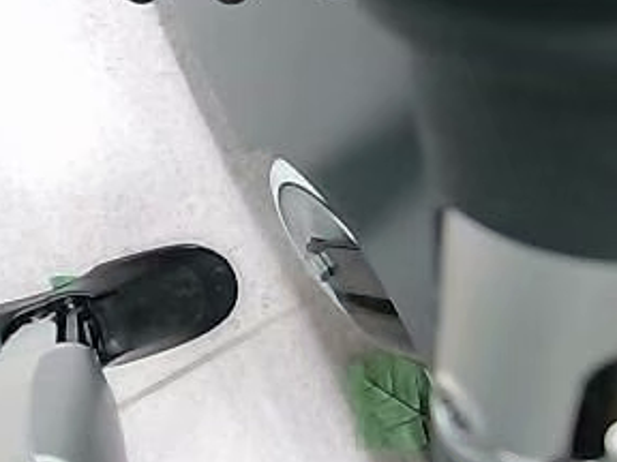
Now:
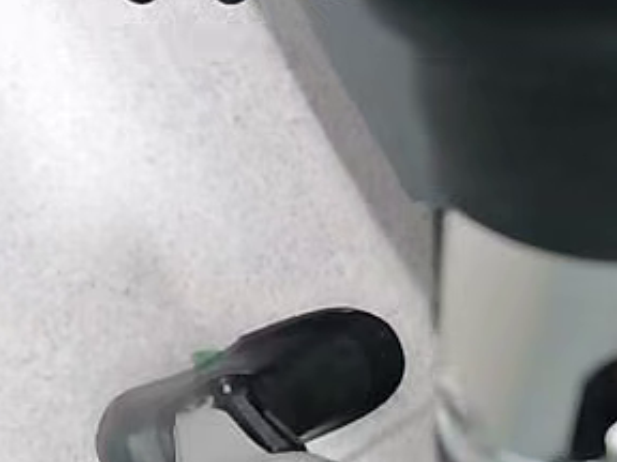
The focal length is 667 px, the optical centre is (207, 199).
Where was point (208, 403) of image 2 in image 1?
[49, 317]
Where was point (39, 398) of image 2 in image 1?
out of view
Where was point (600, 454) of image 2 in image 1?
on the gripper
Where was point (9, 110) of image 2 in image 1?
out of view
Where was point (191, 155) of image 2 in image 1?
[62, 99]
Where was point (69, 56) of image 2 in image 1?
out of view
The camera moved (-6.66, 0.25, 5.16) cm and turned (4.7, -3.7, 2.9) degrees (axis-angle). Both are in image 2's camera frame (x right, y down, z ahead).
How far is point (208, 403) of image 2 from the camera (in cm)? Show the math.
Same point in image 1: (49, 317)
Lens distortion: small
With the camera's turn undone = (49, 317) rotated by (-4.7, 3.7, -2.9) degrees = (99, 379)
Parallax in x = 99 - 208 = -109 px
Pixels from centre = 99 - 207 = -108 px
Depth = (focal length · move right - pixels from centre · move ahead) / parallax = (667 · (-6.66) - (-108) · 5.16) / (-109) = (-4442.22 - (-557.28)) / (-109) = -3884.94 / (-109) = 35.6 cm
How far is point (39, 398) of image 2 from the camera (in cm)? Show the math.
Same point in image 1: out of view, so can't triangulate
Depth by eye ≈ 40.4 cm
